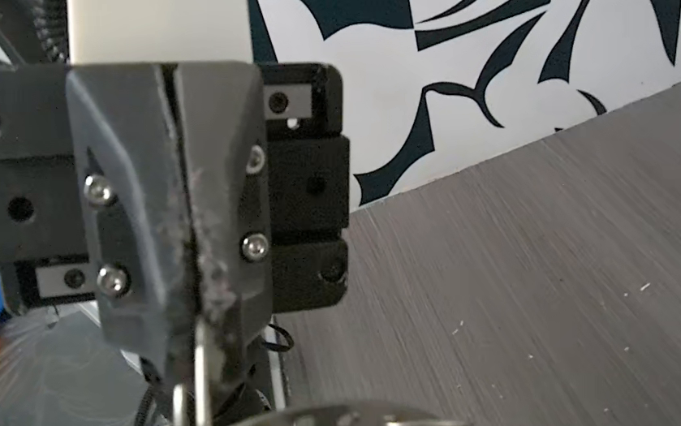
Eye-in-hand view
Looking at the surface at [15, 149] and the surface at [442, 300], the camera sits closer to the surface at [15, 149].
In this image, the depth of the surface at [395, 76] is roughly 688 mm.
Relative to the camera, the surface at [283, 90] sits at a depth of 160 mm.
